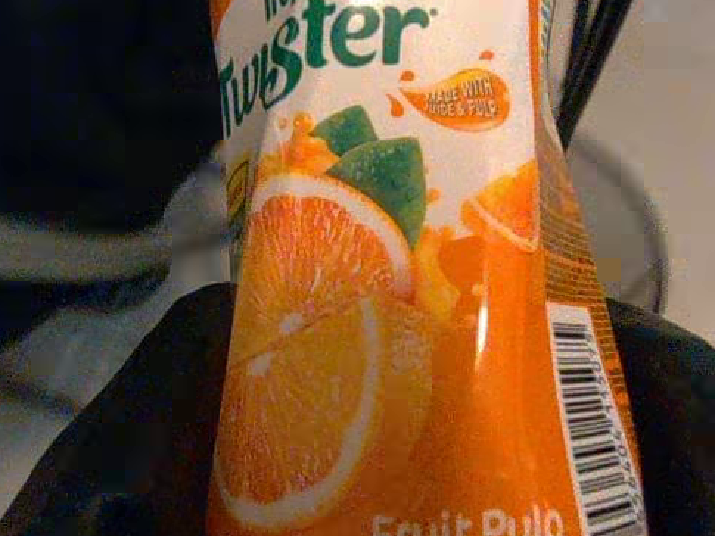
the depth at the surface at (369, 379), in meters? About 0.061 meters.
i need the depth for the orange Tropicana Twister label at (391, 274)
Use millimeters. Depth: 63 millimeters.
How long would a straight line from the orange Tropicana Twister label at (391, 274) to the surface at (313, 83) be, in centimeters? roughly 2.5 centimeters
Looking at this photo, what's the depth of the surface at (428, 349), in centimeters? Somewhere near 6.1 centimeters.
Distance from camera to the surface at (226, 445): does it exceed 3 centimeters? yes
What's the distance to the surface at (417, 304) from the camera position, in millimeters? 62 millimeters, roughly.
